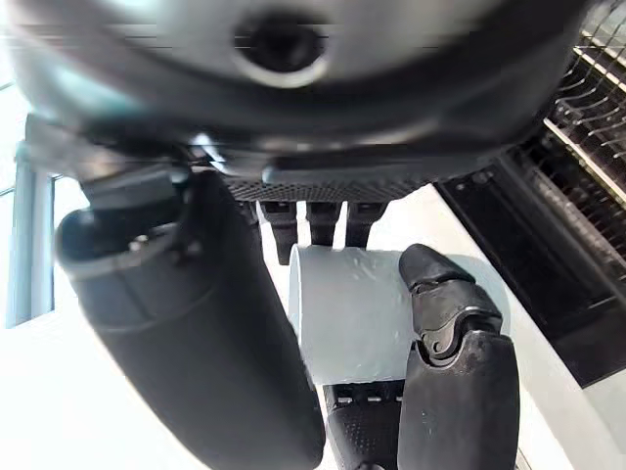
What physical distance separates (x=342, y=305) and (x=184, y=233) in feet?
0.26

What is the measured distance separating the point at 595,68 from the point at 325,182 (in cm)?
59.1

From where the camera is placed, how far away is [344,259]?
0.13 metres

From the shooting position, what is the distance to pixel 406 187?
7.2cm

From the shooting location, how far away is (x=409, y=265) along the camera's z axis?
116mm

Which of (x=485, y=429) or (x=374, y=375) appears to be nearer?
(x=485, y=429)

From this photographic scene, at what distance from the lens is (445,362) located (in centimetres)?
7.9

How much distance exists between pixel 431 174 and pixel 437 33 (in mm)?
28

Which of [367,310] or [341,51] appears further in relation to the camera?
[367,310]

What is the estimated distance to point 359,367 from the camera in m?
0.12

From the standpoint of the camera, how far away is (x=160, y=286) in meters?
0.05

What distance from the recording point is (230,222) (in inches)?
2.33

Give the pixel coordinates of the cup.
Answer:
[352,313]

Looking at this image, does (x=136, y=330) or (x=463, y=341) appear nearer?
(x=136, y=330)

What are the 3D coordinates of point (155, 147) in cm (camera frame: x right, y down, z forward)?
(-2.8, -1.8, 5.3)

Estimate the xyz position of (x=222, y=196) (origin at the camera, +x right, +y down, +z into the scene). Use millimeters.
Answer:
(-18, -10, 59)

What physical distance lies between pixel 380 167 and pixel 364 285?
0.223 feet

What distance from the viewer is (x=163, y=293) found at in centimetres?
5.2
